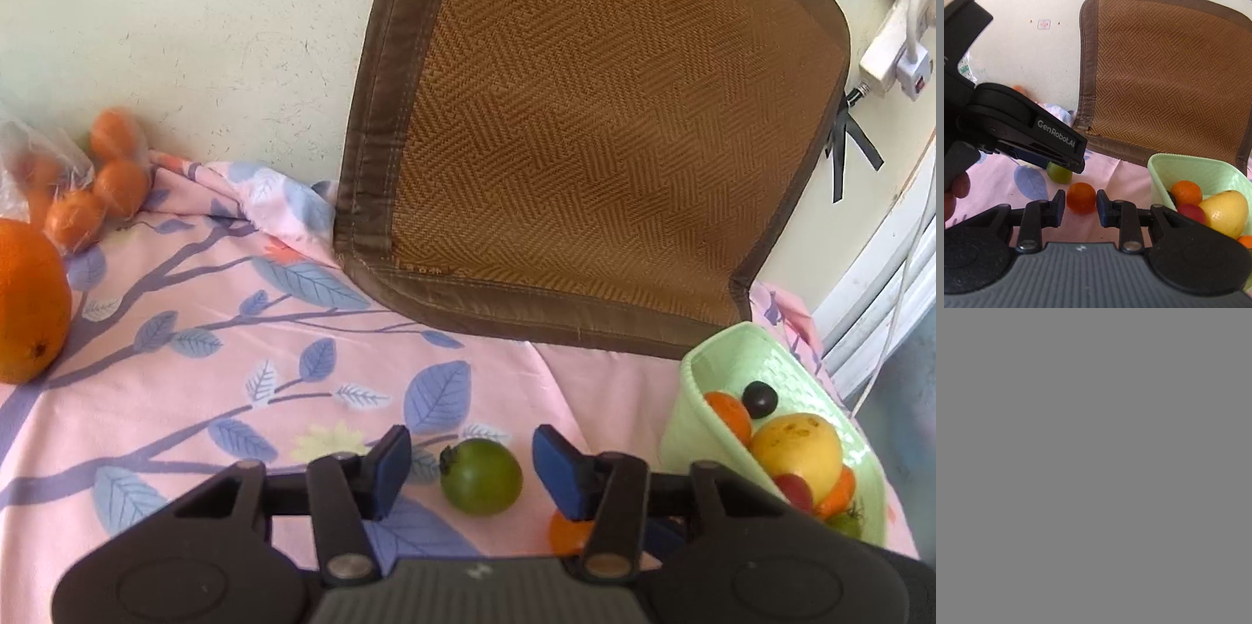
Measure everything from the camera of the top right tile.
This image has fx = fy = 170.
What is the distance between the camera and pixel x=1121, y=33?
Pixel x=1121, y=33 sits about 26.7cm away.
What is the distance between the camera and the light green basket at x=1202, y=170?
The light green basket at x=1202, y=170 sits about 21.2cm away.
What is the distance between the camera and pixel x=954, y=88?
Pixel x=954, y=88 sits about 6.4cm away.
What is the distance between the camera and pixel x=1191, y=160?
Pixel x=1191, y=160 sits about 20.4cm away.
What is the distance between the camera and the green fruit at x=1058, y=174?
The green fruit at x=1058, y=174 sits about 18.8cm away.
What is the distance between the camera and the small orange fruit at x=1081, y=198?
The small orange fruit at x=1081, y=198 sits about 14.4cm away.
